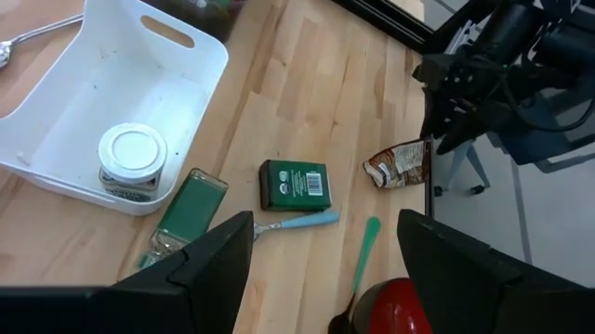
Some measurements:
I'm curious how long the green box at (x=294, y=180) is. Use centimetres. 8.5
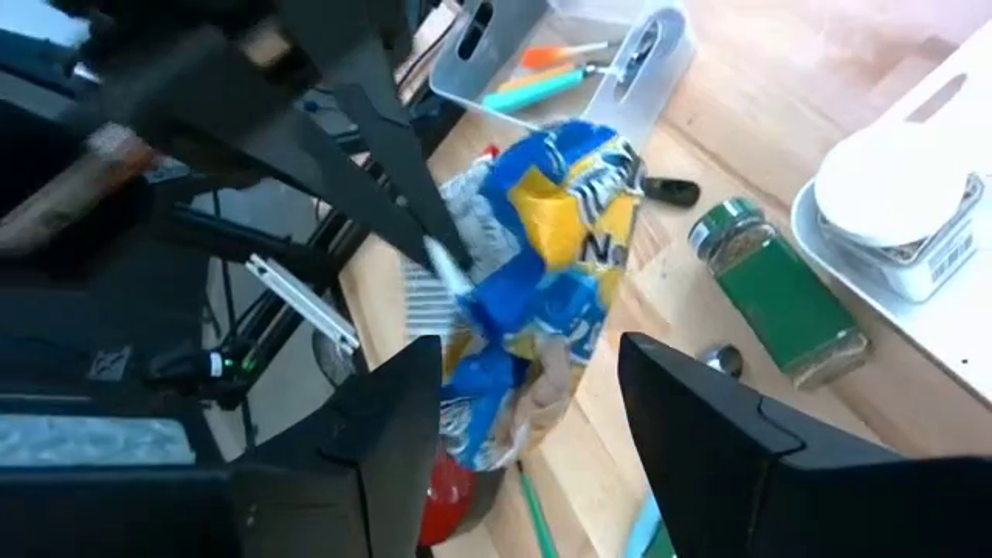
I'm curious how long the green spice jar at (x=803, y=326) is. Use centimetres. 10.8
